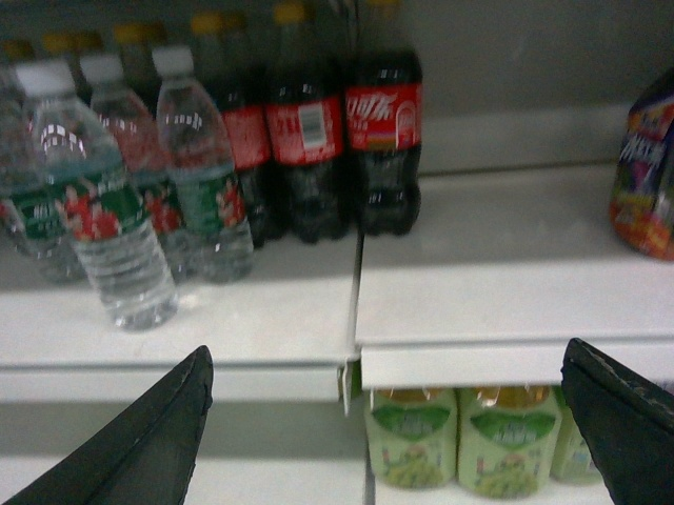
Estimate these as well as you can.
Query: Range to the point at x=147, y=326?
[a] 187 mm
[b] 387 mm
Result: [b]
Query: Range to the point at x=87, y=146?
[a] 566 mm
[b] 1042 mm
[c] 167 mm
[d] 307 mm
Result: [d]
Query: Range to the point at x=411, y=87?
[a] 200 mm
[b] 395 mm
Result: [b]
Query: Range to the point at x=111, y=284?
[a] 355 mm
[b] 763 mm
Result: [a]
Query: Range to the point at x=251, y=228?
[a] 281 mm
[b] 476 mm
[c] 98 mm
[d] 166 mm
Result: [b]
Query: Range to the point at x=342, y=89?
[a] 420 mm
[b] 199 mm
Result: [a]
